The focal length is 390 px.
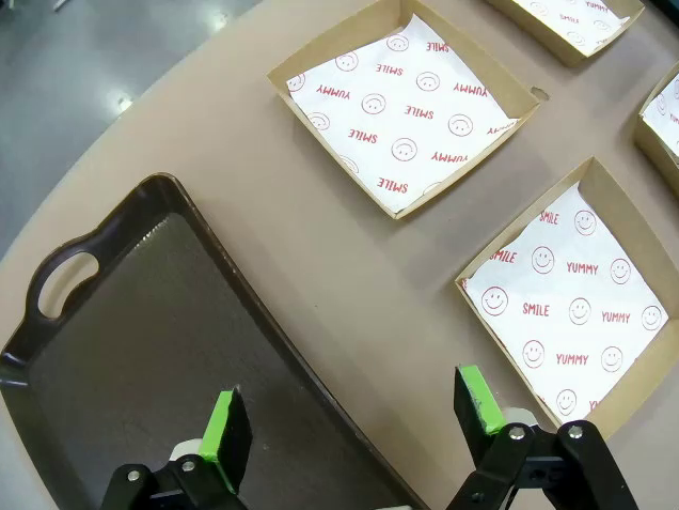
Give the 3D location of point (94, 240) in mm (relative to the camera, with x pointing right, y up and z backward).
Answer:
(-195, 12, -265)

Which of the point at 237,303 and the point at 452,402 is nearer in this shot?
the point at 452,402

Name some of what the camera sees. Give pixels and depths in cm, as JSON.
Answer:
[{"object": "paper-lined box", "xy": [574, 299], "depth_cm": 22.6}]

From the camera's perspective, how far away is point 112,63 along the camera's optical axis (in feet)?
2.932

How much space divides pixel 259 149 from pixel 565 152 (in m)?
0.226

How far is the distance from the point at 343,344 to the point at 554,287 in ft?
0.478

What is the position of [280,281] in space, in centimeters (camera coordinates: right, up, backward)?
(-3.9, -1.8, -25.5)

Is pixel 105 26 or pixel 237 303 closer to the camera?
pixel 237 303

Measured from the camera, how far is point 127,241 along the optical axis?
0.275 meters

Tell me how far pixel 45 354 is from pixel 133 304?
12.5cm

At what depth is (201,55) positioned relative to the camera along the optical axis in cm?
30.3

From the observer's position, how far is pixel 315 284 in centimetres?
25.2

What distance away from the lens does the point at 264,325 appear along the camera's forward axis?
0.811 ft

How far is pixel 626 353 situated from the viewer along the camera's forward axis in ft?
0.699

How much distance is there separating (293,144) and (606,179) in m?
0.221

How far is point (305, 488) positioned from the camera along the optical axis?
8.89 inches

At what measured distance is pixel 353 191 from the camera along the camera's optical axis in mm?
259

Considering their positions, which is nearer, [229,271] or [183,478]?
[183,478]
